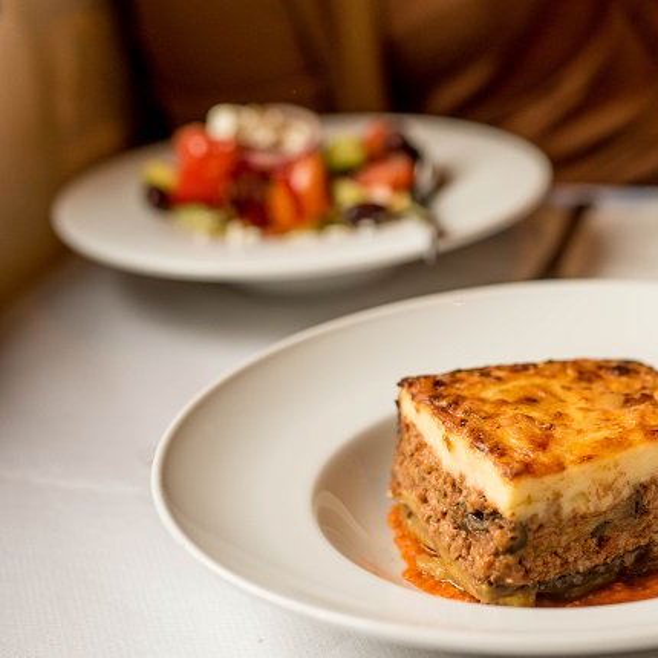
The object referred to as the salad plate at 319,257 is roughly 238 millimeters long.
For the salad plate at 319,257 versus the moussaka slice at 571,473, the deeper object is the salad plate.
The camera is separated from the minced meat layer at 571,537 by 646 millimeters.
The straight-line distance between the salad plate at 319,257 and the moussaka slice at 571,473 is 281 millimeters.
